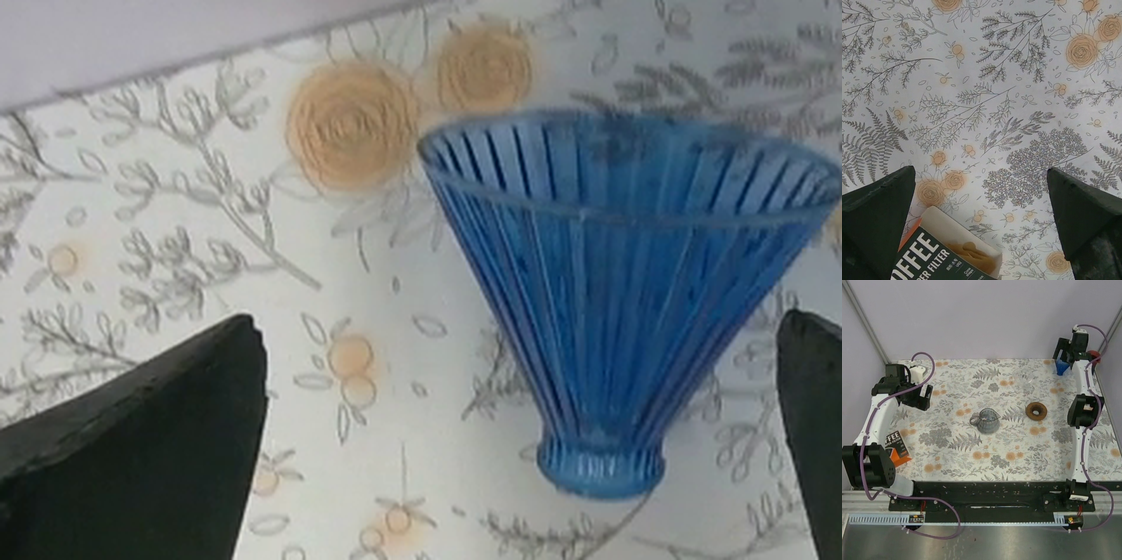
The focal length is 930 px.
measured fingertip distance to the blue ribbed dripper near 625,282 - 0.04 metres.
